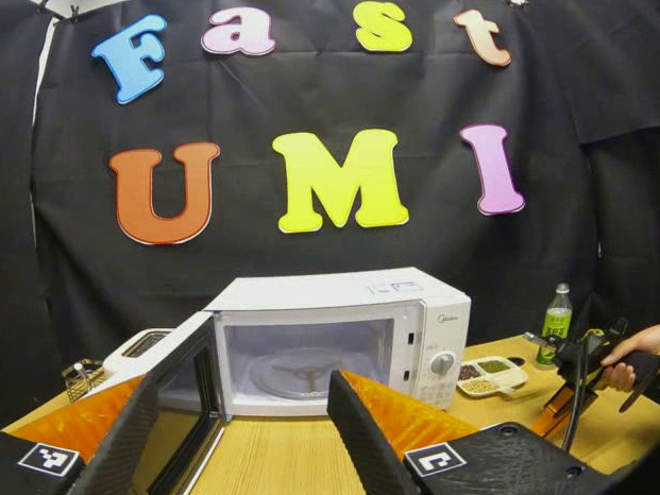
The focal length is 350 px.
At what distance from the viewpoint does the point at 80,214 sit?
2.548ft

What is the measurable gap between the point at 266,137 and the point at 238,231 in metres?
0.30

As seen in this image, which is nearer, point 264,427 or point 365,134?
point 264,427

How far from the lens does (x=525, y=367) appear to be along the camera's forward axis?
2.134 feet

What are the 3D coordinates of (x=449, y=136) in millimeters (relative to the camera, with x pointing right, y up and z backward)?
(367, 358, -916)

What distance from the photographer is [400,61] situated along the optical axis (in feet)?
2.94

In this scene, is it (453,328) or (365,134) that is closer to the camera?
(453,328)

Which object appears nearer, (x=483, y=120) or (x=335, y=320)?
(x=335, y=320)

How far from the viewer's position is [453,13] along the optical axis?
89.4cm

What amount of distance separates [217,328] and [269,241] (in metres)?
0.42

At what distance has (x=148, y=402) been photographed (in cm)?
11.4

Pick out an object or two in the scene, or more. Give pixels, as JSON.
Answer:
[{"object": "microwave door", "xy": [172, 419]}, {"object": "green bottle", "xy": [555, 328]}, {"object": "glass turntable", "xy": [305, 373]}]

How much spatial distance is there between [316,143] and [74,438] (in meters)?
0.91

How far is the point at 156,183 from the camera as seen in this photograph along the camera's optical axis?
2.694 ft

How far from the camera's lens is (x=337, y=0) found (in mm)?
853

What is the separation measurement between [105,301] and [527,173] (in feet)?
4.44

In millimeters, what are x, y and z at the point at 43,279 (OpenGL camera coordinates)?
(-857, -129, -756)

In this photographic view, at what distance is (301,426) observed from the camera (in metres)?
0.50
